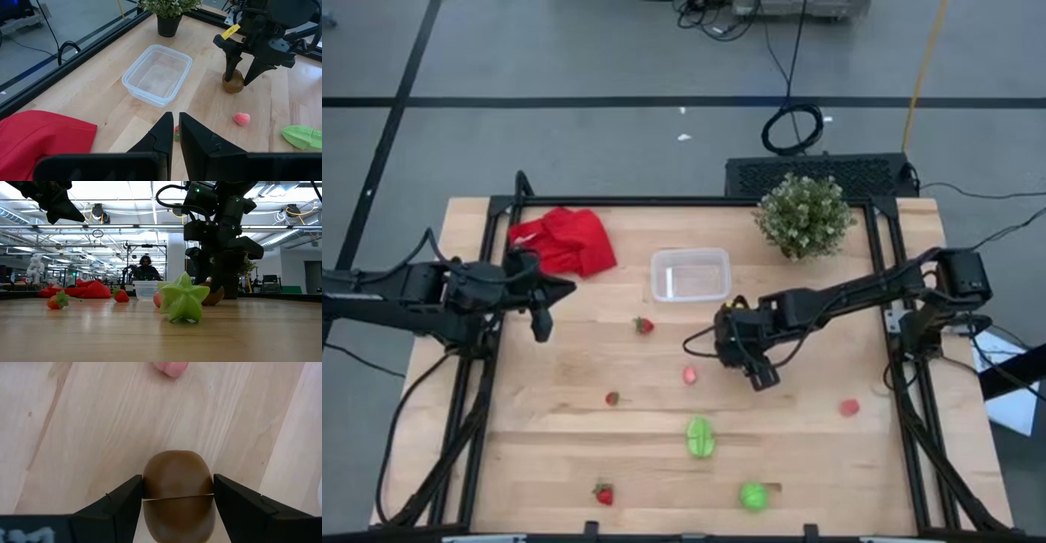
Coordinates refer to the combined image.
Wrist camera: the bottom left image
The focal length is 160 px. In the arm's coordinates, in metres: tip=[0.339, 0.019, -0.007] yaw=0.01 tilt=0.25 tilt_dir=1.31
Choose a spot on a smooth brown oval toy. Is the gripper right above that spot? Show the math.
Smooth brown oval toy: at (176, 493)
Spot straight below the gripper: (176, 481)
Error right in the image ≈ -0.004 m
Error up in the image ≈ 0.000 m
Image right, in the arm's axes = (cos(yaw), sin(yaw)) = (cos(0.01), sin(0.01)) = (1.000, 0.010)
Image up, in the arm's axes = (-sin(yaw), cos(yaw)) = (-0.010, 1.000)
Move = error right × image right + error up × image up = -0.004 × (1.000, 0.010) + 0.000 × (-0.010, 1.000) = (-0.004, 0.000) m
New position = tip + move = (0.339, 0.019) + (-0.004, 0.000) = (0.335, 0.019) m
Length of the move = √((-0.004)² + 0.000²) = 0.004 m
Lined up (within 0.02 m)? 0.004 < 0.02, so yes
